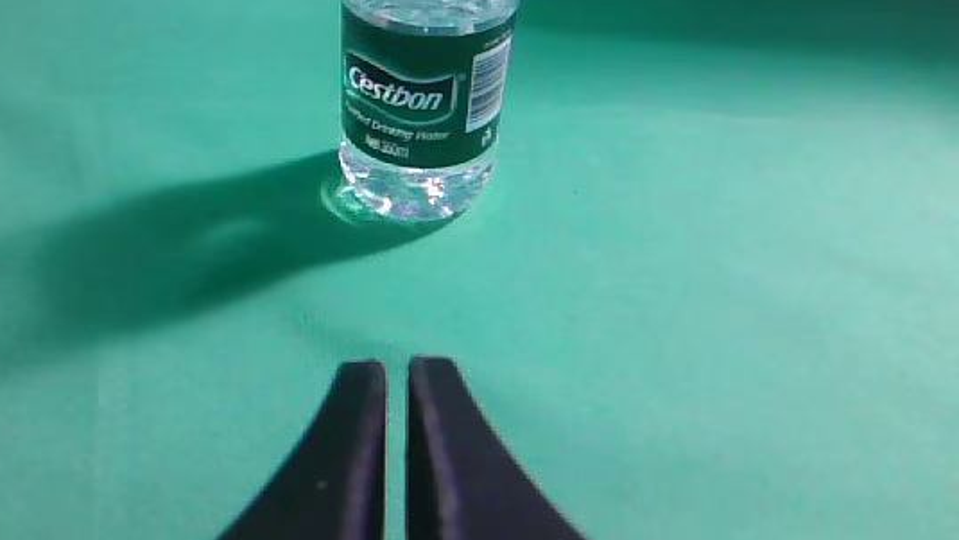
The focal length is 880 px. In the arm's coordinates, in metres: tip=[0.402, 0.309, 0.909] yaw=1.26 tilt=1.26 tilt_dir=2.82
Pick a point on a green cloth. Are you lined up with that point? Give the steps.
Green cloth: pixel (29, 63)
Going straight down, the gripper lands: below the picture
Gap right in the picture: about -0.170 m
Gap up in the picture: about 0.290 m
Picture right, in the arm's axes = (cos(yaw), sin(yaw)) = (cos(1.26), sin(1.26)) = (0.306, 0.952)
Picture up, in the arm's axes = (-sin(yaw), cos(yaw)) = (-0.952, 0.306)
Move = gap right * picture right + gap up * picture up = -0.170 * (0.306, 0.952) + 0.290 * (-0.952, 0.306) = (-0.328, -0.073) m
Target = tip + move = (0.402, 0.309) + (-0.328, -0.073) = (0.074, 0.236) m
Length of the move = sqrt((-0.328)^2 + (-0.073)^2) = 0.336 m
Lined up (within 0.02 m)? 0.336 >= 0.02, so no
